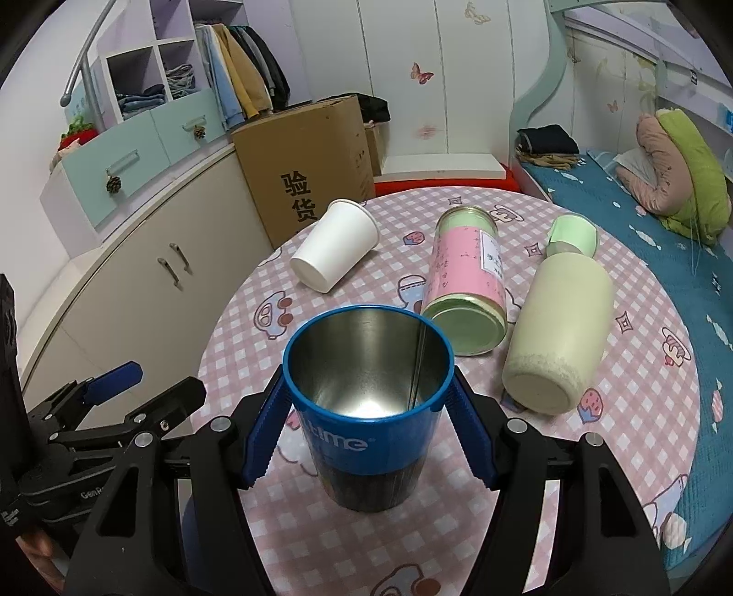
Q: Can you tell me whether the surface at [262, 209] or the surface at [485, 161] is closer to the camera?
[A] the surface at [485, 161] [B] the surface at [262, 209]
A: B
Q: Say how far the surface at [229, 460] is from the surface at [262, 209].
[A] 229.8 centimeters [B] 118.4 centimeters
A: B
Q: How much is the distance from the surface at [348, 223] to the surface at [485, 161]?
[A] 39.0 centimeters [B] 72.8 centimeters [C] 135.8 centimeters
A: C
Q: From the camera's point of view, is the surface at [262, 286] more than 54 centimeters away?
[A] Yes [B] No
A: B
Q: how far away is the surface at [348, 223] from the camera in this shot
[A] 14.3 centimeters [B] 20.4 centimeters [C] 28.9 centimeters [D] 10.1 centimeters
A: C
